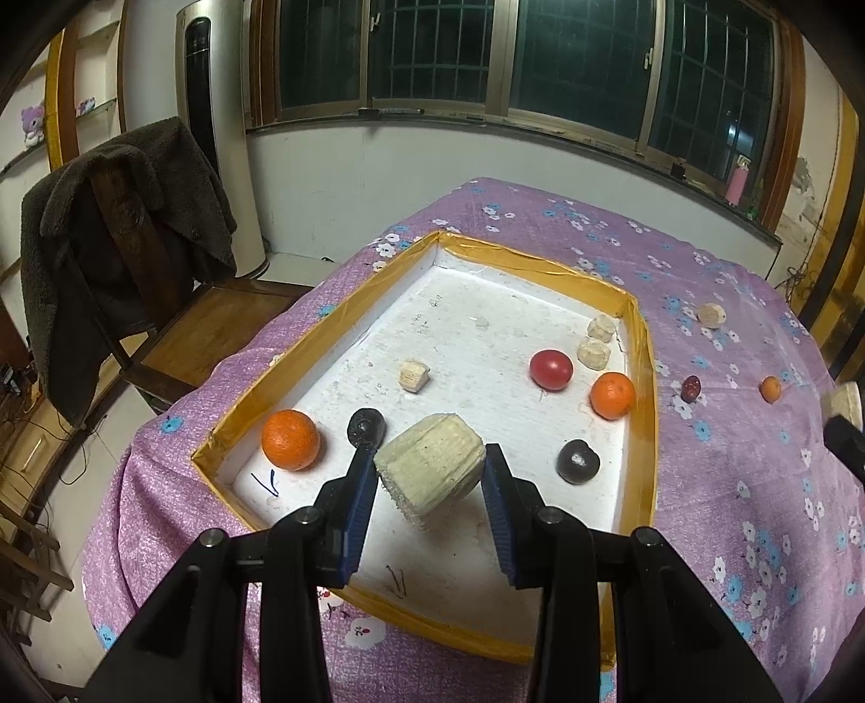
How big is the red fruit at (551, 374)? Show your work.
Real span ~ 3.0 cm
Opposite edges: (551, 349), (551, 392)
Span in pixels = 392 - 349 = 43 px
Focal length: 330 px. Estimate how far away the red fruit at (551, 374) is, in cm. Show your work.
Distance from the camera = focal length * real span / span in pixels = 330 * 3.0 / 43 = 23.0 cm
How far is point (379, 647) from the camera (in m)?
0.112
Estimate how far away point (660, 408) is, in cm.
22.9
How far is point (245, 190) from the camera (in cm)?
136.9
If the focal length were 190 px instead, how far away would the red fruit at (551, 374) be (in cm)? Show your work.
Distance from the camera = focal length * real span / span in pixels = 190 * 3.0 / 43 = 13.3 cm
